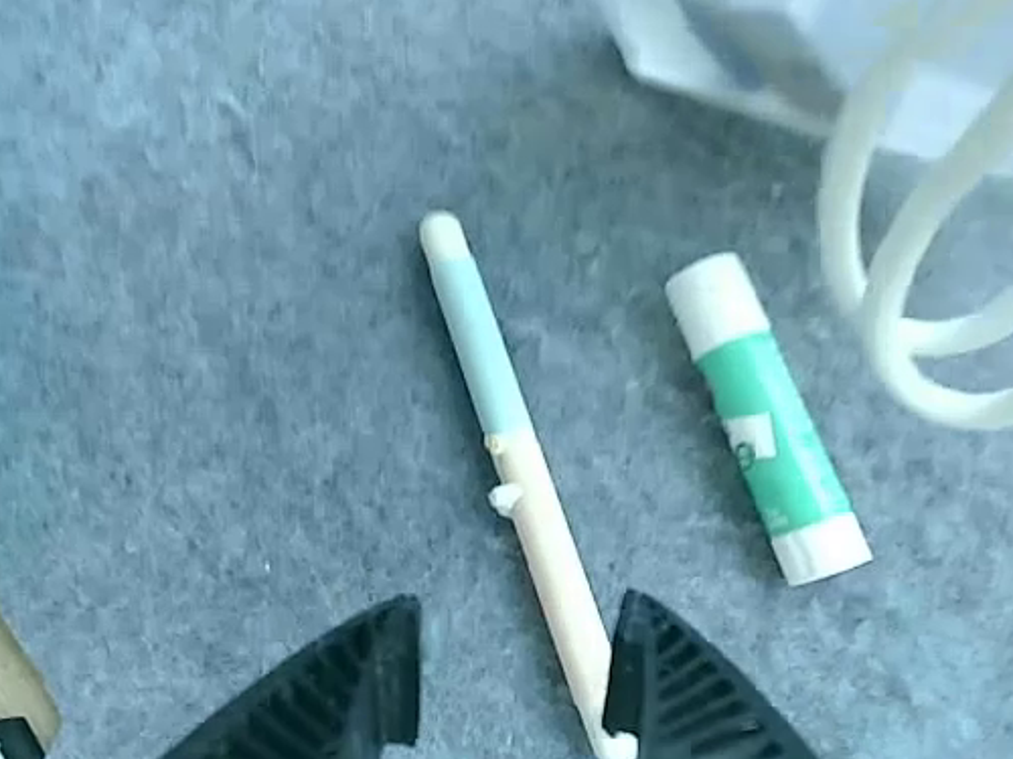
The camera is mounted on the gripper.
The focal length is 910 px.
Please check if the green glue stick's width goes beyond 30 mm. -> No
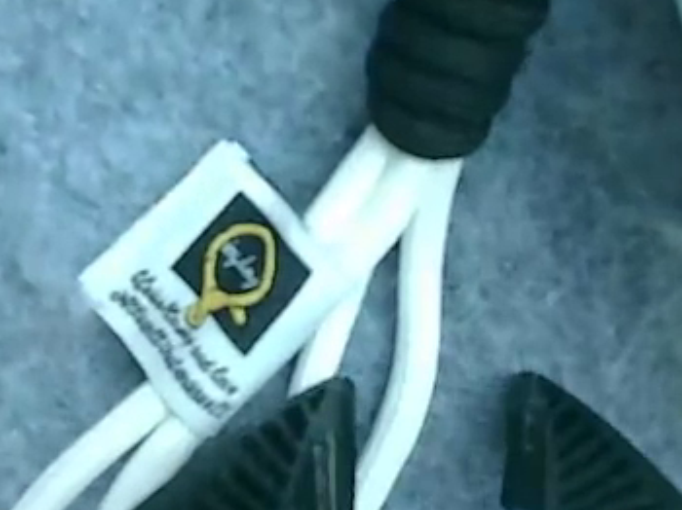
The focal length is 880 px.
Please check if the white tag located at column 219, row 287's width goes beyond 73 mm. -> No
